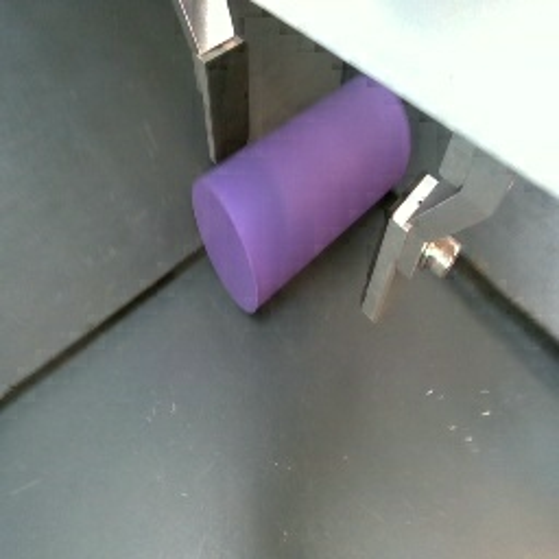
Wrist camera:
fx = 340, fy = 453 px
Between pixel (282, 494) and pixel (339, 134), the more distant from the lens is pixel (339, 134).
Pixel (424, 516) lies at roughly 12.9cm from the camera.
The distance from the camera to pixel (127, 442) comes out to 13.8cm.
In camera coordinates, pixel (38, 280) has a depth of 14.0cm.
